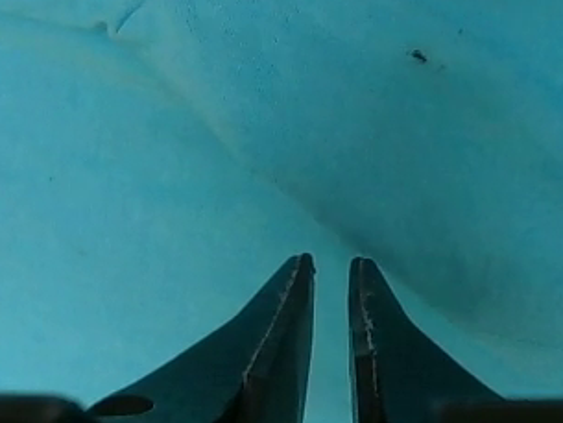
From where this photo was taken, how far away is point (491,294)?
Looking through the camera, point (491,294) is about 0.173 meters away.
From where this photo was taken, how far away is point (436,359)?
Looking through the camera, point (436,359) is about 0.093 meters away.
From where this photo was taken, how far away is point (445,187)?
Looking through the camera, point (445,187) is about 0.166 meters away.
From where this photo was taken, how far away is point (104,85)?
Looking through the camera, point (104,85) is about 0.182 meters away.
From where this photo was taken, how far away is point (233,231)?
Looking through the camera, point (233,231) is about 0.187 meters away.
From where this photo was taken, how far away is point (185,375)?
Looking through the camera, point (185,375) is about 0.089 meters away.
